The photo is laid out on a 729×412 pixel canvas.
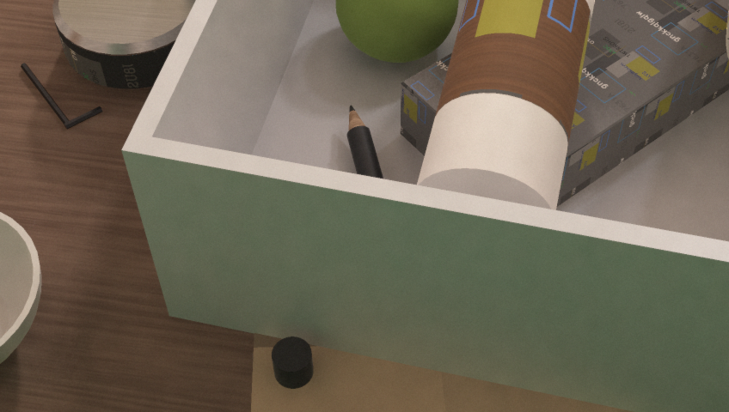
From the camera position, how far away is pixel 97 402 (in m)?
0.499

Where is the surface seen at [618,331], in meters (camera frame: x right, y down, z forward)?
(0.101, 0.050, 0.446)

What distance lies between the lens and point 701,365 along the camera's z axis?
450mm

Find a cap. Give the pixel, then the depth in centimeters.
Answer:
(292,362), 49.1 centimeters

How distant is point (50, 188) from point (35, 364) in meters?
0.103

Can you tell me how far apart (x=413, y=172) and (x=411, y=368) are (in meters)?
0.112

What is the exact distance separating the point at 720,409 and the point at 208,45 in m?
0.267

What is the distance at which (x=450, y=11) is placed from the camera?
23.16 inches

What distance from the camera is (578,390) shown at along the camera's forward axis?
0.489 m

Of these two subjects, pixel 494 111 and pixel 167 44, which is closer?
pixel 494 111

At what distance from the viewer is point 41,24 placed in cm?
64.9

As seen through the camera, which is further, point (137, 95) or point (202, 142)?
point (137, 95)

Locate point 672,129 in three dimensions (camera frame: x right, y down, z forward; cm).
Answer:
(16.2, -4.0, 58.8)

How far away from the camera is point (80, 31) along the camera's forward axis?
23.40 inches

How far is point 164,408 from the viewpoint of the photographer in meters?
0.497

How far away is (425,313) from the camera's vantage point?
47.0 cm

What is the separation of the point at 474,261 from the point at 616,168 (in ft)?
0.558

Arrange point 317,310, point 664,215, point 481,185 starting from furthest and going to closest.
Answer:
point 664,215, point 317,310, point 481,185
